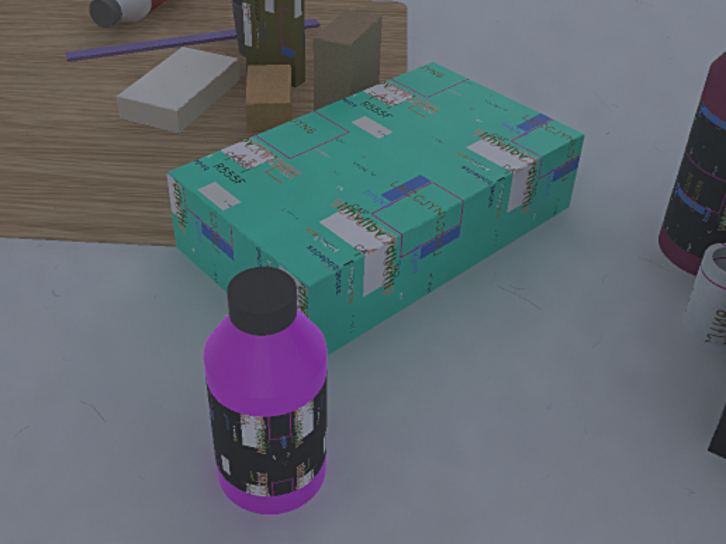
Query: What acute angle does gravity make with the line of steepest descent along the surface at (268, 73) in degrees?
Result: 90 degrees
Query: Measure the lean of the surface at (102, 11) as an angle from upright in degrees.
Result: 1 degree
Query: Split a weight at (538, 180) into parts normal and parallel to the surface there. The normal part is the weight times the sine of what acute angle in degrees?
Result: 0 degrees
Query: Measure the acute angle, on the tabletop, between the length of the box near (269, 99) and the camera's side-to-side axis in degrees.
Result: 85 degrees
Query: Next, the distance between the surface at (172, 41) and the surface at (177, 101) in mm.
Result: 159 mm
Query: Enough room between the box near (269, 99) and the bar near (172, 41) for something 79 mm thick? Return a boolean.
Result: true
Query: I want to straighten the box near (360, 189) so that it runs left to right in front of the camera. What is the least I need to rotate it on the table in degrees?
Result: 42 degrees
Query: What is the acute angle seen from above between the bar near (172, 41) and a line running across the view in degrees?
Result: 20 degrees
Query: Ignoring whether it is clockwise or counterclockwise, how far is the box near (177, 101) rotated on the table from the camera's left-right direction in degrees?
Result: 68 degrees
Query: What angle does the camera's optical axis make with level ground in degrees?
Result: 41 degrees
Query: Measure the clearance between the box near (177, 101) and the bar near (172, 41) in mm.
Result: 48 mm
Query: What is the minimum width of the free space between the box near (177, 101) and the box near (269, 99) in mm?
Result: 18 mm
